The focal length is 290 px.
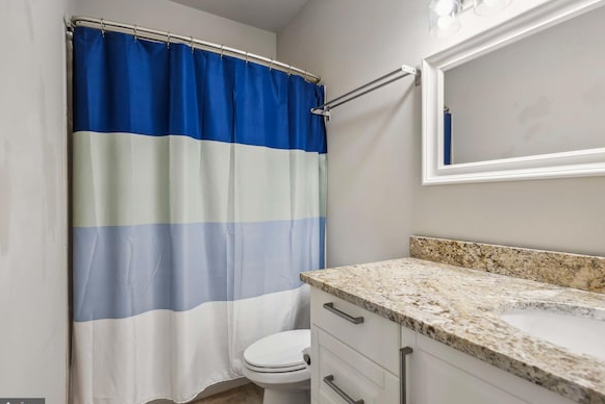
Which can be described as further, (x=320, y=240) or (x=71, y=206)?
(x=320, y=240)

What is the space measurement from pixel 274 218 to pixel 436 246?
2.96ft

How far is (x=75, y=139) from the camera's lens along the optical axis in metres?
1.29

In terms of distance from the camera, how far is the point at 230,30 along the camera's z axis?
222 centimetres

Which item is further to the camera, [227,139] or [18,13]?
[227,139]

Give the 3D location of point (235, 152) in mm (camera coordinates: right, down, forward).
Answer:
(-366, -273, 1600)

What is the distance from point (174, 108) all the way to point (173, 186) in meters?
0.39

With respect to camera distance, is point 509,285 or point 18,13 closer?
point 18,13

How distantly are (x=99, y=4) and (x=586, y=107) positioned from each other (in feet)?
8.10

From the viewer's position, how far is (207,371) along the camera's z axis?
5.09 ft

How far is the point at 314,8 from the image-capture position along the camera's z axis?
77.3 inches

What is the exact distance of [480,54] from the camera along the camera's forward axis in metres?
1.07

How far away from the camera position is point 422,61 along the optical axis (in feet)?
4.08

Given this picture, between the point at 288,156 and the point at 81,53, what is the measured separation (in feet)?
3.57

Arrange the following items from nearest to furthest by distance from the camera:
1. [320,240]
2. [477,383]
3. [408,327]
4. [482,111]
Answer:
1. [477,383]
2. [408,327]
3. [482,111]
4. [320,240]

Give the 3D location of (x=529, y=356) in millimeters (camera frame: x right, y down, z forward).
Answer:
(376, 256, 477)

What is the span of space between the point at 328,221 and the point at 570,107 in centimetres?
129

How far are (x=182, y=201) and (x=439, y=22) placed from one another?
4.46 ft

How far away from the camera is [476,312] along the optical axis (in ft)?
2.16

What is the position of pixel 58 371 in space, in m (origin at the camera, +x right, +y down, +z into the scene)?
(-0.91, 0.63, 1.10)

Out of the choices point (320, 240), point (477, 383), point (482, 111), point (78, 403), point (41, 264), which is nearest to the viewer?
point (477, 383)

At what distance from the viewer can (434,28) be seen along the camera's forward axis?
3.65 feet

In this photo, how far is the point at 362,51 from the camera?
1.60 metres
